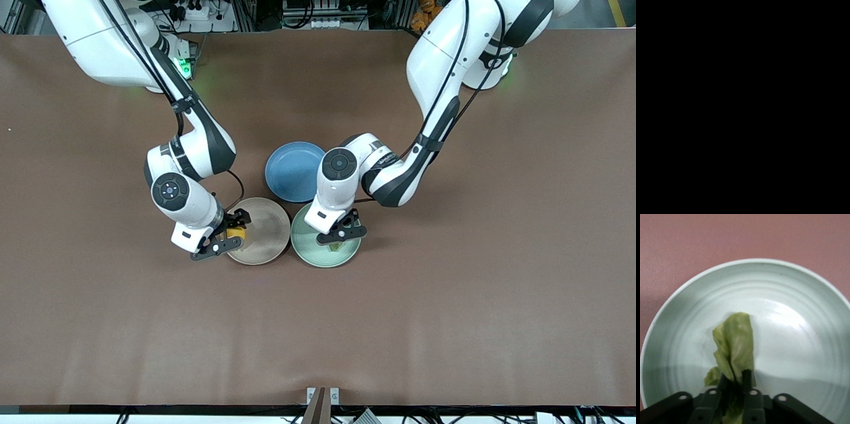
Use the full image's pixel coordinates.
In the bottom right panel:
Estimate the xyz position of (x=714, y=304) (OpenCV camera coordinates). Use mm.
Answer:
(-28, -13, 155)

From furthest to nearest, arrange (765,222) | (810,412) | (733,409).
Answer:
(765,222) > (733,409) > (810,412)

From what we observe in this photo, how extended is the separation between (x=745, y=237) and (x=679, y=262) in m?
0.066

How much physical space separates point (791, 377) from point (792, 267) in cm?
10.2

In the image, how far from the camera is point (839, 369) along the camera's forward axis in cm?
15.7

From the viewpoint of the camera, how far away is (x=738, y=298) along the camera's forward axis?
0.510 feet

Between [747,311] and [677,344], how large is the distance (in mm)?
71

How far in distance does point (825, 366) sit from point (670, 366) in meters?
0.147

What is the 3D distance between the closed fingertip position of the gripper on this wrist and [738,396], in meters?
0.022

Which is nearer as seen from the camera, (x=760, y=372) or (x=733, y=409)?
(x=733, y=409)

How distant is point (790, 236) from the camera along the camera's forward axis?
16.0cm

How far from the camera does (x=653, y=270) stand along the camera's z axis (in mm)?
160

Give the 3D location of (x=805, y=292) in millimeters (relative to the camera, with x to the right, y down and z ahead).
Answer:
(53, -23, 147)

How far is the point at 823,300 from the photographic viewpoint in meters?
0.145

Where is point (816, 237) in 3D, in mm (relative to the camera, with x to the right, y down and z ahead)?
(69, -78, 161)

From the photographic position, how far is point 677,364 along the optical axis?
158 mm

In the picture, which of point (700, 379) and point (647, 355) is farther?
point (700, 379)

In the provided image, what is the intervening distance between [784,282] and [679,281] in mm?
97

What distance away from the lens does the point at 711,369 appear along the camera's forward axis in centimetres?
15.9

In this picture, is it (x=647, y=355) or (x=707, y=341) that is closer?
(x=647, y=355)

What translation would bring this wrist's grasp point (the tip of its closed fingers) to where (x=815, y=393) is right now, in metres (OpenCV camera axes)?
(0.077, 0.010, 0.000)

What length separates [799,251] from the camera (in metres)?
0.162

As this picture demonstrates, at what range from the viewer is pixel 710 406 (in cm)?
9.6

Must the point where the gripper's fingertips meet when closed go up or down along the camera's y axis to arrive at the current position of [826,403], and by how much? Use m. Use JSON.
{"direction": "down", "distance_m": 0.018}

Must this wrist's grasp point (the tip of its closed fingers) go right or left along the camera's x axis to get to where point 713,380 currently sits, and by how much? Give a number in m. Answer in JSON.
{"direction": "left", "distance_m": 0.022}

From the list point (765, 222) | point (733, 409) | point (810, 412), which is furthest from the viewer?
point (765, 222)

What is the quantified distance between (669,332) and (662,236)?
8.9 centimetres
